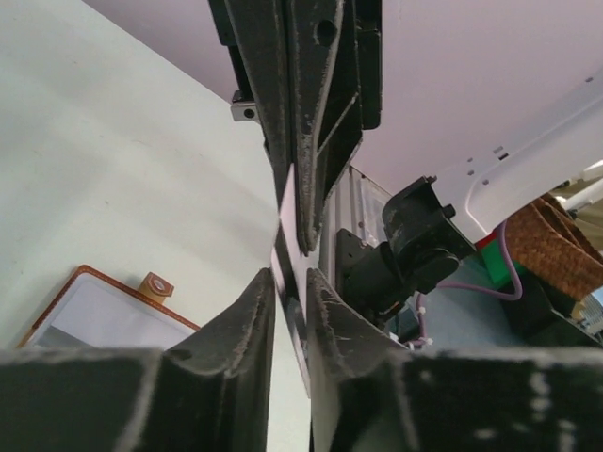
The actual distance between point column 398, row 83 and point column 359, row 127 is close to 48.7 cm.
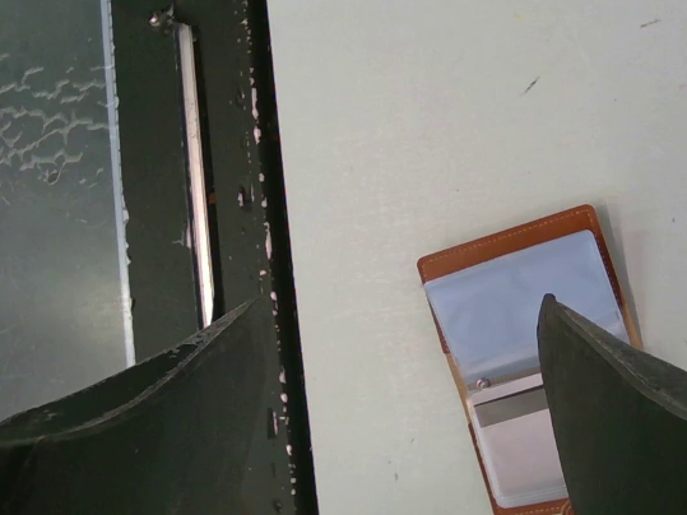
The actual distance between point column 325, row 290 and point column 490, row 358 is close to 11.6 cm.
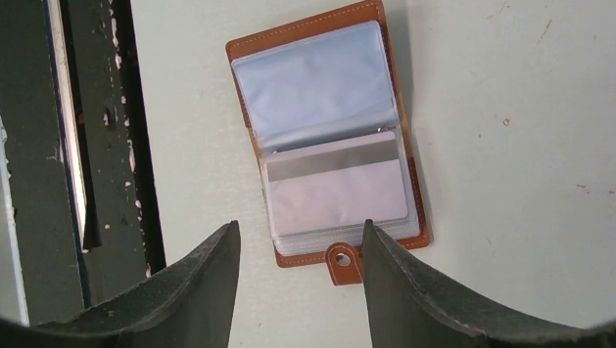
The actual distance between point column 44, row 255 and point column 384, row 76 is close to 29.9 cm.
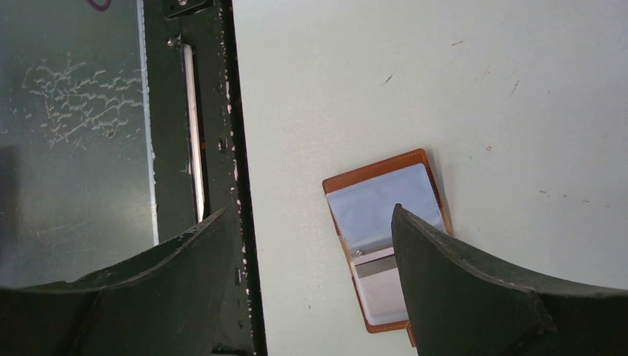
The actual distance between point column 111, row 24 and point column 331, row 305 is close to 47.5 cm.
